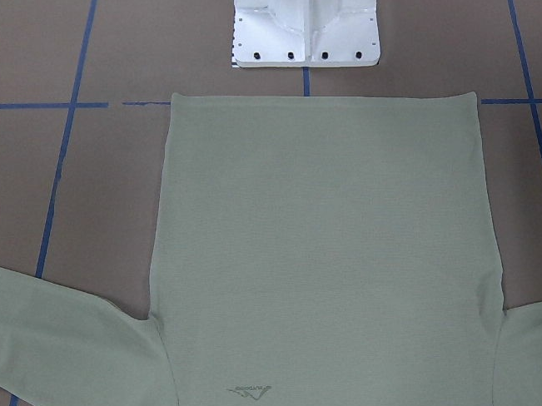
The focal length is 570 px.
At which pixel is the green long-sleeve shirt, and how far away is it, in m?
(325, 354), 0.814 m
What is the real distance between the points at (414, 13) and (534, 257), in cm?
53.2
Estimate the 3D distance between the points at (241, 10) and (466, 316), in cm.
68.7
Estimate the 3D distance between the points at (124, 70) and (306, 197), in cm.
41.3
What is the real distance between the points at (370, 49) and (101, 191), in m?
0.524
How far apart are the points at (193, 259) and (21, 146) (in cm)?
35.6
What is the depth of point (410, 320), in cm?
83.8
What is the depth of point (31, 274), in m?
0.845
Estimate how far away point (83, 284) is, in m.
0.843
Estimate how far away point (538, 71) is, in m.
1.058
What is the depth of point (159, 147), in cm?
94.9
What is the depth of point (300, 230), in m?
0.890
